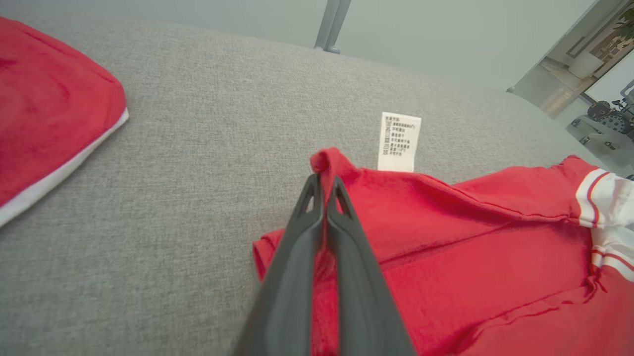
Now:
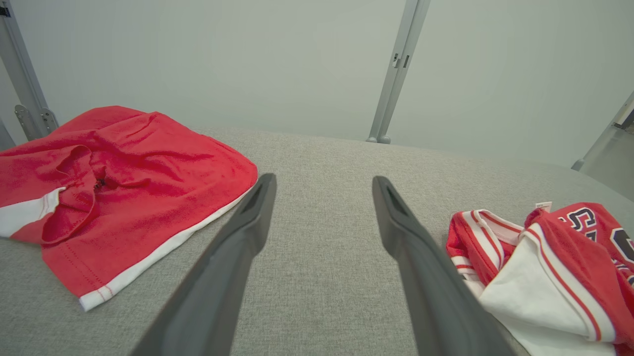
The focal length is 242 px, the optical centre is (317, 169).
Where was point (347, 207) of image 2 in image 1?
[304, 160]
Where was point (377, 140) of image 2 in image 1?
[324, 53]
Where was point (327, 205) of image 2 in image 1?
[270, 158]
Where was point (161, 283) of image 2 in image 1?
out of view
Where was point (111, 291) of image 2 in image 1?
out of view
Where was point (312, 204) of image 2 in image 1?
[243, 157]
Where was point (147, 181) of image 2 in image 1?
out of view
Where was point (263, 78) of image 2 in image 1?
out of view
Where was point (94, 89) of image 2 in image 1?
out of view
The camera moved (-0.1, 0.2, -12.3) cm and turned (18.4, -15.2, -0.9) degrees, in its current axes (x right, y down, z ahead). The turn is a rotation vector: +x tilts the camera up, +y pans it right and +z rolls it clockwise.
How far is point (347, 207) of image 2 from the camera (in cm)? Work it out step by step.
Same point in image 1: (304, 160)
Lens distortion: small
Corrected for the turn = (304, 160) rotated by (-18.4, 15.2, 0.9) degrees = (370, 241)
Shift in y = 241 - 207 = 34 px
Pixels from centre = 241 - 169 = 72 px
Depth = (focal length * move down - pixels from centre * move ahead) / shift = (242 * 0.2 - 72 * (-12.3)) / 34 = (48.4 - (-885.6)) / 34 = 934 / 34 = 27.5 cm
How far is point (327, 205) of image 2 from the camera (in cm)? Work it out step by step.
Same point in image 1: (270, 158)
Lens distortion: small
Corrected for the turn = (270, 158) rotated by (-18.4, 15.2, 0.9) degrees = (334, 237)
Shift in y = 237 - 205 = 32 px
Pixels from centre = 237 - 169 = 68 px
Depth = (focal length * move down - pixels from centre * move ahead) / shift = (242 * 0.2 - 68 * (-12.3)) / 32 = (48.4 - (-836.4)) / 32 = 884.8 / 32 = 27.6 cm
